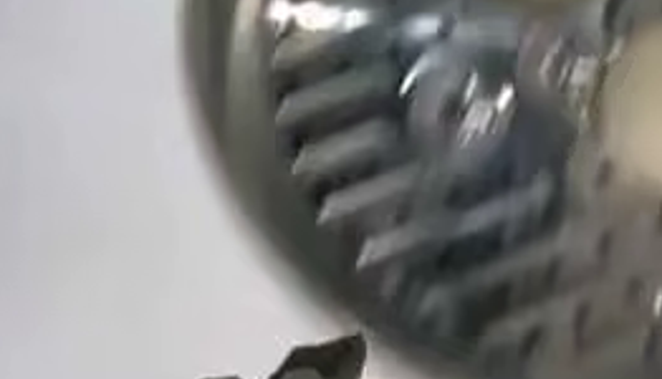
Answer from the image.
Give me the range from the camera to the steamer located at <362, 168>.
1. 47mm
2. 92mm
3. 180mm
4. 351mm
4
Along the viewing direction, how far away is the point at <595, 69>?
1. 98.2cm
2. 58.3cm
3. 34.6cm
3
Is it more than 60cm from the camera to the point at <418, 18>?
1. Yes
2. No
2
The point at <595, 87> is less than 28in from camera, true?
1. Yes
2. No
1
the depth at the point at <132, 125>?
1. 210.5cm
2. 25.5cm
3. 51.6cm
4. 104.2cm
3
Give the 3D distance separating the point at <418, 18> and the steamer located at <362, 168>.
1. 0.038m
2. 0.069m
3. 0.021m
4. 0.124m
2
